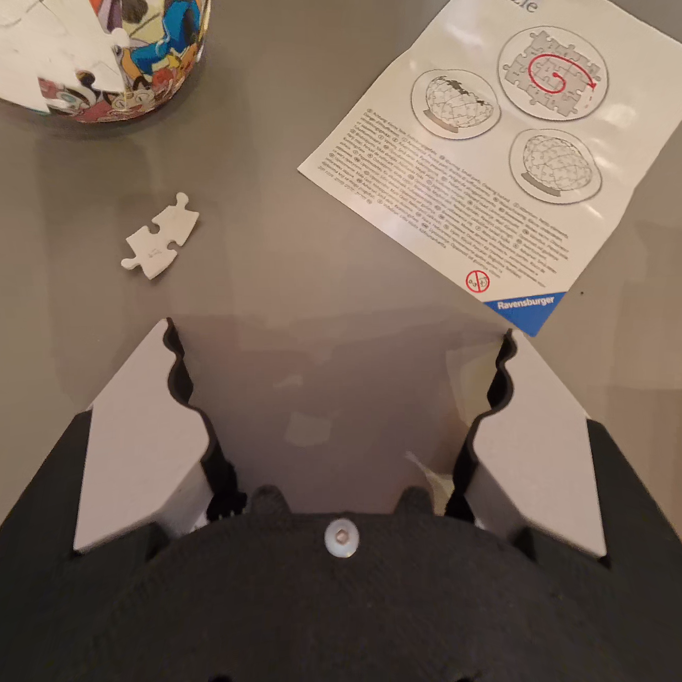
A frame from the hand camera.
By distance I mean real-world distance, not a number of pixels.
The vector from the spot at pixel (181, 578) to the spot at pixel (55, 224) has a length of 7.2 inches.
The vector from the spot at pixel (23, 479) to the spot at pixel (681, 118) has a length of 15.1 inches.
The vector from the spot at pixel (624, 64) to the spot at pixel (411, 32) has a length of 5.0 inches.
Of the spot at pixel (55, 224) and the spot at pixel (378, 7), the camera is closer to the spot at pixel (55, 224).
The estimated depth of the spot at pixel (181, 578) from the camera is 1.8 inches.
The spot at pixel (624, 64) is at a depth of 6.7 inches.
